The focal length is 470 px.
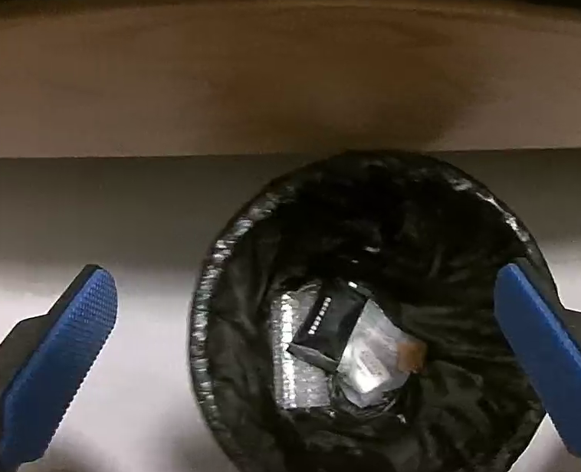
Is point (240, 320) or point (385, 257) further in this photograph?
point (385, 257)

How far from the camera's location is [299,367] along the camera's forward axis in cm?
51.5

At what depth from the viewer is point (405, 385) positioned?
50.0cm

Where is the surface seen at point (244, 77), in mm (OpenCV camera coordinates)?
(-27, -89, 254)

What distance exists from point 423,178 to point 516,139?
0.088 meters

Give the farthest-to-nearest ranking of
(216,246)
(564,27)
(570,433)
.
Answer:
(216,246)
(564,27)
(570,433)

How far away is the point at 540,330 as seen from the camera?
9.0 centimetres

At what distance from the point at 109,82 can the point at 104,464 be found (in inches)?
18.92

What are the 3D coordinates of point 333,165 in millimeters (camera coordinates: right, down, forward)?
(33, -52, 351)

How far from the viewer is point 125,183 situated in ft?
1.976

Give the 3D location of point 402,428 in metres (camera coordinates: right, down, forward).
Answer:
(0.105, 0.192, 0.425)

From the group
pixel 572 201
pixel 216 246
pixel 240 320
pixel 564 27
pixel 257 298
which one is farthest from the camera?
pixel 572 201

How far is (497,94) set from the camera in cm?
28.0

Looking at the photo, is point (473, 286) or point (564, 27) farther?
point (473, 286)

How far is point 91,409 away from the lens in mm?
529

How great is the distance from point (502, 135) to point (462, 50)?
133 millimetres

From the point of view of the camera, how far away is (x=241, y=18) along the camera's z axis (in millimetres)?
205

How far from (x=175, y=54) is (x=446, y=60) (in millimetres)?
151

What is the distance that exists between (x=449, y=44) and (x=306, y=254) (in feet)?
0.859

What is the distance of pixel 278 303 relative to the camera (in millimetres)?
525

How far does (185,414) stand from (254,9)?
481 millimetres

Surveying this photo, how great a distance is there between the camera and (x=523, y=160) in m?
0.641

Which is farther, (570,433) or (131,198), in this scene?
(131,198)
